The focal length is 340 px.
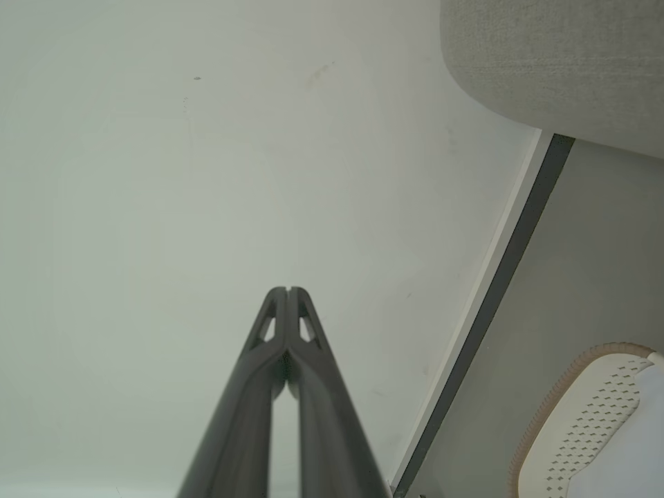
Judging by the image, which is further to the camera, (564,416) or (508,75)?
(564,416)

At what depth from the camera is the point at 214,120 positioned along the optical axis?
19.29 inches

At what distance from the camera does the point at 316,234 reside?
23.49 inches

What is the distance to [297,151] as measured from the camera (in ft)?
1.745

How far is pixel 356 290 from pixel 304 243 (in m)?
0.147

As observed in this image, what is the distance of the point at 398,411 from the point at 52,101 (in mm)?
922

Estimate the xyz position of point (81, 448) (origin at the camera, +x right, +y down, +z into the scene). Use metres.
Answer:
(-0.620, 0.496, 0.717)

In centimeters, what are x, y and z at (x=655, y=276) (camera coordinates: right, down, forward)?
(42.0, 3.6, 46.4)

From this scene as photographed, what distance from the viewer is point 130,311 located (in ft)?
1.942

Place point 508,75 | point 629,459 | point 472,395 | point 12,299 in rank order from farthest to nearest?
point 472,395 → point 12,299 → point 629,459 → point 508,75

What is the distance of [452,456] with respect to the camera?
81.8cm

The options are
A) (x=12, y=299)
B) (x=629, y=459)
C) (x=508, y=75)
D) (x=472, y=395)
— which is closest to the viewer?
(x=508, y=75)

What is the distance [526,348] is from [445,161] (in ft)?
1.245

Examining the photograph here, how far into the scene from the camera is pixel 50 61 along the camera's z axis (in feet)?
1.366

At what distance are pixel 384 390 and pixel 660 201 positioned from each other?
595 mm

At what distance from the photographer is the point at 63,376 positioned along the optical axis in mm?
622

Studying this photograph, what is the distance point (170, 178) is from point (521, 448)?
630 millimetres

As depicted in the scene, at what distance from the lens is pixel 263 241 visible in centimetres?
58.4

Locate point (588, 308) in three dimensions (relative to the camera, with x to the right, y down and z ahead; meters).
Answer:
(0.394, 0.093, 0.548)

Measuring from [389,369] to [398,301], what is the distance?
0.184 metres

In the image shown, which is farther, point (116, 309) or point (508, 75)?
point (116, 309)

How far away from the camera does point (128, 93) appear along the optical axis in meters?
0.454

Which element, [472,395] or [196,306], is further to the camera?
[472,395]
